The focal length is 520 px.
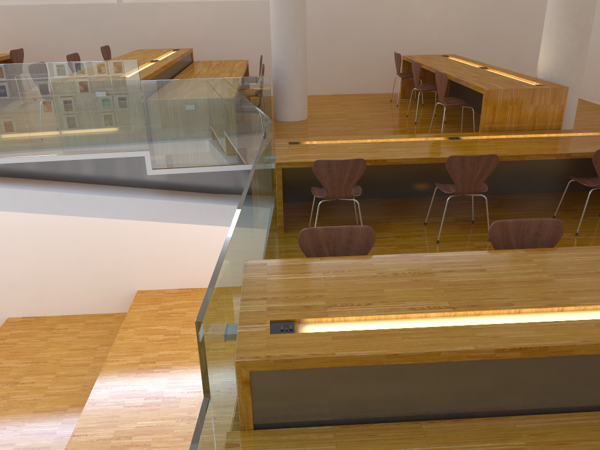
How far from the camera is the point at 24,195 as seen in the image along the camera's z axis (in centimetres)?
456

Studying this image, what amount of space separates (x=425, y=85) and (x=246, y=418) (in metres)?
5.35

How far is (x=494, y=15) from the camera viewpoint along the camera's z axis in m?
7.84

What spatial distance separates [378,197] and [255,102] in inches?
56.5

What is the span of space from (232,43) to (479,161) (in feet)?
17.0

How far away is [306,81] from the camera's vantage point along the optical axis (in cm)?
635

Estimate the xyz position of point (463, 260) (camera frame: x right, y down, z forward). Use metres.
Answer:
(0.77, 0.17, 2.44)

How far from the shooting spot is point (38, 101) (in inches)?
170

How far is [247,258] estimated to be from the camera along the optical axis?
9.42ft

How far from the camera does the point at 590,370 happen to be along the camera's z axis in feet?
6.25

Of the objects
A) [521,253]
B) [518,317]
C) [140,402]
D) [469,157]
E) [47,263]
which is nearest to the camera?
[518,317]

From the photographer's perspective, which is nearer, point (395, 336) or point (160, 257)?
point (395, 336)

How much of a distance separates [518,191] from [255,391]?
3953 mm

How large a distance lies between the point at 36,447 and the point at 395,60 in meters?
6.98

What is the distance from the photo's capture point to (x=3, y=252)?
352 inches

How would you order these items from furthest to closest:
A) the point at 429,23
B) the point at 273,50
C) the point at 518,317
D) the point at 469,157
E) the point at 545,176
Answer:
1. the point at 429,23
2. the point at 273,50
3. the point at 545,176
4. the point at 469,157
5. the point at 518,317

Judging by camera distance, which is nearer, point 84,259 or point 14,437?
point 14,437

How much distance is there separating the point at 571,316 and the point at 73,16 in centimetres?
779

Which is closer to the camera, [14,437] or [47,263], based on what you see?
[14,437]

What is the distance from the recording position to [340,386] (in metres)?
1.87

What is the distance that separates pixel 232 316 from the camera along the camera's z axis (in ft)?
7.71

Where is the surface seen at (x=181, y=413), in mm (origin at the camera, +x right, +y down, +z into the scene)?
(-1487, 2372, 6543)

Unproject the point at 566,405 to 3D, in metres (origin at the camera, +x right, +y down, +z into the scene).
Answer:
(1.01, 0.68, 1.96)
